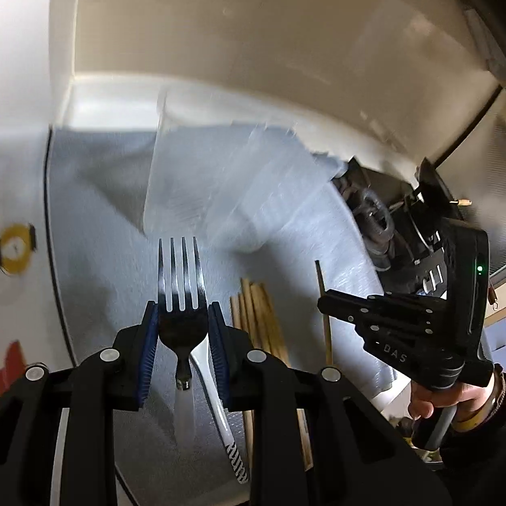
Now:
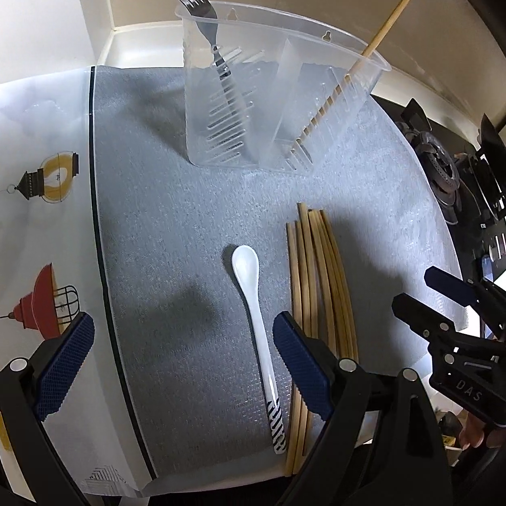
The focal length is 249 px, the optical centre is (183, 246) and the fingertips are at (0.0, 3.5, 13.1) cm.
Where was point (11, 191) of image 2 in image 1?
out of view
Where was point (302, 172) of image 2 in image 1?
[246, 247]
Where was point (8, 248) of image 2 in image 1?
out of view
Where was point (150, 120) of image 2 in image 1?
[105, 190]
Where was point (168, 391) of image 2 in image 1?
[141, 446]
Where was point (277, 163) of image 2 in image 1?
[225, 240]
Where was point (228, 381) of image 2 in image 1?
[189, 434]
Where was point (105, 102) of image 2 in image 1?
[61, 167]
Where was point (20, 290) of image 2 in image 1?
out of view
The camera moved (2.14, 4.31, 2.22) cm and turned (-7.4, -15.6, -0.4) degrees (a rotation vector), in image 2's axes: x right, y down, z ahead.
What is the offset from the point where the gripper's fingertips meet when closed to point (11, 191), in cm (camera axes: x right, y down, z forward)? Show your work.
Match in image 1: out of view, so can't triangulate
Depth ≈ 21.4 cm
Right of the camera ≈ -18.4 cm
Down from the camera ≈ -5.8 cm
From the fingertips = (right, down, depth) - fingertips = (-18.4, -5.8, 21.4) - (0.0, 3.5, 13.1) = (-18.4, -9.3, 8.3) cm
If I closed now, would that point be between the fingertips? no
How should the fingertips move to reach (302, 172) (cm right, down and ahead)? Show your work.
Match in image 1: (246, 247)
Lens distortion: too large to triangulate
Depth ≈ 22.7 cm
Right of the camera ≈ 12.2 cm
Down from the camera ≈ -7.6 cm
From the fingertips = (right, down, depth) - fingertips = (12.2, -7.6, 22.7) - (0.0, 3.5, 13.1) = (12.2, -11.1, 9.6) cm
If I closed now, would that point be between the fingertips? no
